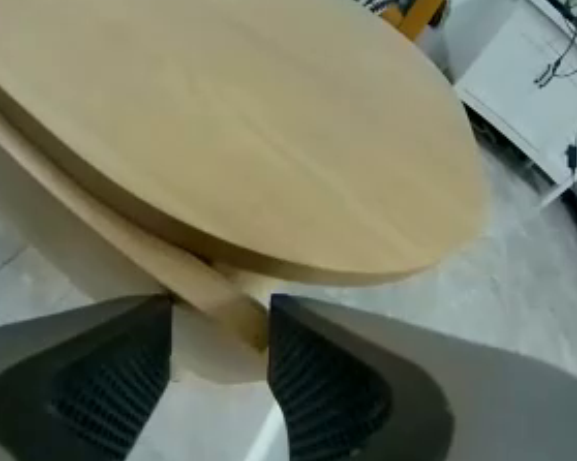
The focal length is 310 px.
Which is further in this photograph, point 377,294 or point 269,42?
point 377,294

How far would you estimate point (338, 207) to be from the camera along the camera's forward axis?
0.427ft

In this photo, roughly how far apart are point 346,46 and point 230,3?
0.109 metres

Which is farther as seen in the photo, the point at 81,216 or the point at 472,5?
the point at 472,5

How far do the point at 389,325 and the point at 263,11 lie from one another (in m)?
0.244

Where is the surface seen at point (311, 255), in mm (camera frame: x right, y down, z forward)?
(8, 9, 117)

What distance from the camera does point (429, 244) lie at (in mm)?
146

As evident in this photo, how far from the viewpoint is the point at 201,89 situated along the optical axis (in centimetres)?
12.8

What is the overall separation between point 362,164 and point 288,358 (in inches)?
3.77

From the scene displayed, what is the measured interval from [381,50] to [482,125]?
1785 millimetres

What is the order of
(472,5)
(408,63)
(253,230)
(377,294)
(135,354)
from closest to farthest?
(135,354), (253,230), (408,63), (377,294), (472,5)

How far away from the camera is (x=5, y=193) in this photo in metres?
0.109

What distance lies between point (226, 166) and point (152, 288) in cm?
5.3

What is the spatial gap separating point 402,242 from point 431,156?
8.9 centimetres

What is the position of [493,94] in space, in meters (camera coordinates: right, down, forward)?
(1.040, -0.600, 1.362)

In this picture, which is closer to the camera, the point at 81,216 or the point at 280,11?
the point at 81,216

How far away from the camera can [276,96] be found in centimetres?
15.2

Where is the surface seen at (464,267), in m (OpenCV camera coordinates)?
(0.546, 0.133, 0.976)

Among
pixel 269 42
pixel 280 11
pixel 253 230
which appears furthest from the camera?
pixel 280 11

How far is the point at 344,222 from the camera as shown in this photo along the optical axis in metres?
0.128

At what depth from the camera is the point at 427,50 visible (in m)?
1.697

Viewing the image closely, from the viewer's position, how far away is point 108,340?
73mm

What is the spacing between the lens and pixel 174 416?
426mm
